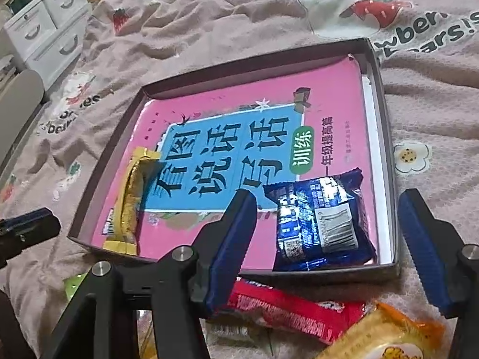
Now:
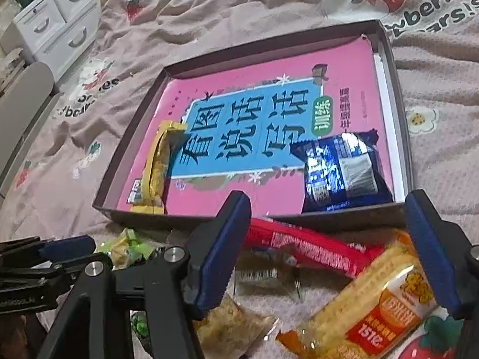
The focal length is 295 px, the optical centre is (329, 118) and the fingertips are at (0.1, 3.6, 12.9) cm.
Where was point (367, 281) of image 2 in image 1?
[342, 351]
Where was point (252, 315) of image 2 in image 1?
out of view
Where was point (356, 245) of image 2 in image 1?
[332, 305]
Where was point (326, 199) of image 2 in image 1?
[300, 255]
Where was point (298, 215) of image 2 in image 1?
[268, 274]
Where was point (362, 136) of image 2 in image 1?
[343, 180]
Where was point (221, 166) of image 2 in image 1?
[194, 202]
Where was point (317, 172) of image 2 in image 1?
[291, 224]
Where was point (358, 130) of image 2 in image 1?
[340, 170]
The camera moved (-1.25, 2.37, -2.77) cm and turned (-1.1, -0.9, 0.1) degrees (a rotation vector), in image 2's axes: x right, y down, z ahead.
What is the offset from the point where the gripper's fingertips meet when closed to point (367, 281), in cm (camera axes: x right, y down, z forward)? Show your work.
In image 1: (342, 351)
Lens distortion: too large to triangulate
Depth ≈ 14.0 cm
Right of the camera ≈ 2.1 cm
Down from the camera ≈ 8.7 cm
Offset = (right, down, depth) - fingertips = (2.1, 8.7, 14.0) - (0.1, 3.6, 12.9) = (2.0, 5.1, 1.1) cm
Would the fingertips close on that exact spot? no
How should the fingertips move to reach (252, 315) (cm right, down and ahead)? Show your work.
In image 1: out of view, so can't triangulate
Depth ≈ 15.5 cm
Right of the camera ≈ -5.0 cm
Down from the camera ≈ 12.8 cm
Offset = (right, down, depth) - fingertips = (-5.0, 12.8, 15.5) - (0.1, 3.6, 12.9) = (-5.1, 9.2, 2.6) cm
Would the fingertips close on that exact spot? no
